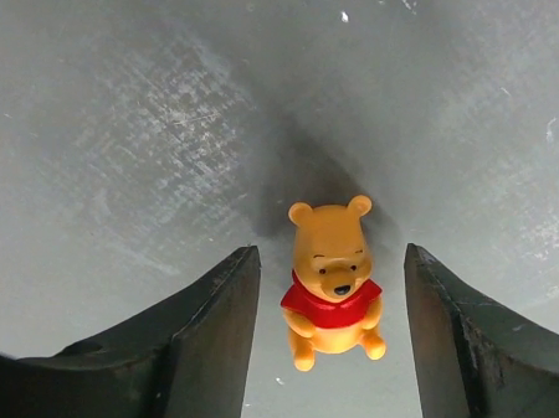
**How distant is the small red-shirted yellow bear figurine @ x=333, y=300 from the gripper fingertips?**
0.5 inches

